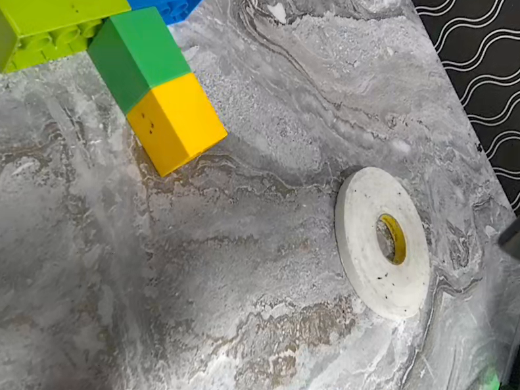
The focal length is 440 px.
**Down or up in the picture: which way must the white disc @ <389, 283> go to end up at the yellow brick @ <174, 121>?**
up

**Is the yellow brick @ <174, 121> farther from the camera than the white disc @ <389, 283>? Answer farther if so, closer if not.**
closer

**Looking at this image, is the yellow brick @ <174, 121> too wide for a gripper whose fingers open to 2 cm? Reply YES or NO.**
YES

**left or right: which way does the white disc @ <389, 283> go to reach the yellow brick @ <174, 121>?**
left

